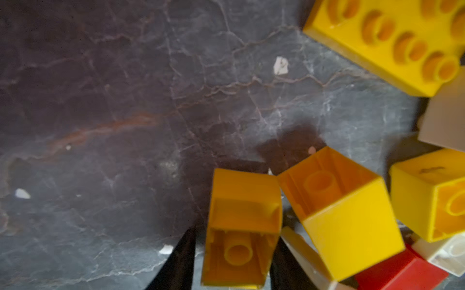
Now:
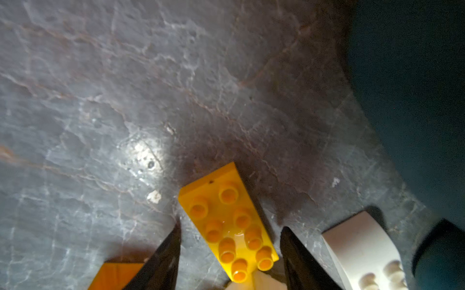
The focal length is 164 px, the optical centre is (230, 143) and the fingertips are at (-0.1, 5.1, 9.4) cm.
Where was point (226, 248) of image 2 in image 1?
[414, 38]
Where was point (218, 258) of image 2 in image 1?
[394, 67]
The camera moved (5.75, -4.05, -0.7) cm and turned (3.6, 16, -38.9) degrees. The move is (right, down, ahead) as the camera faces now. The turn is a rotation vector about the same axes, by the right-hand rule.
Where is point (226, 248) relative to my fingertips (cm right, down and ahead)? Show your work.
Match in image 1: (414, 38)
Lens distortion: small
With the camera's turn undone = (414, 38) rotated by (-3.6, -16, 38.9) degrees = (348, 164)
Disparity in x = 348 - 226 = 122 px
Pixels from centre = 348 - 230 = 118 px
Depth = (focal length · move right - pixels from centre · move ahead) / disparity = (164 · 5.75 - 118 · (-0.7)) / 122 = (943 - (-82.6)) / 122 = 1025.6 / 122 = 8.4 cm
Right of the camera ≈ -0.2 cm
Down from the camera ≈ 5.1 cm
From the fingertips = (right, down, depth) - fingertips = (-0.2, 5.1, 8.4) - (-0.1, 5.1, 9.4) = (-0.1, 0.0, -1.0) cm
Would the fingertips close on that exact spot? yes
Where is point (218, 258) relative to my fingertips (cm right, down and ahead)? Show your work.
Match in image 1: (394, 67)
Lens distortion: small
With the camera's turn undone = (394, 67) rotated by (-3.6, -16, 38.9) degrees = (327, 173)
Disparity in x = 327 - 218 = 109 px
Pixels from centre = 327 - 230 = 97 px
Depth = (focal length · move right - pixels from centre · move ahead) / disparity = (164 · 5.75 - 97 · (-0.7)) / 109 = (943 - (-67.9)) / 109 = 1010.9 / 109 = 9.3 cm
Right of the camera ≈ -0.7 cm
Down from the camera ≈ 6.1 cm
From the fingertips = (right, down, depth) - fingertips = (-0.7, 6.1, 9.3) - (-0.1, 5.1, 9.4) = (-0.6, 1.0, -0.1) cm
Would the fingertips close on that exact spot? yes
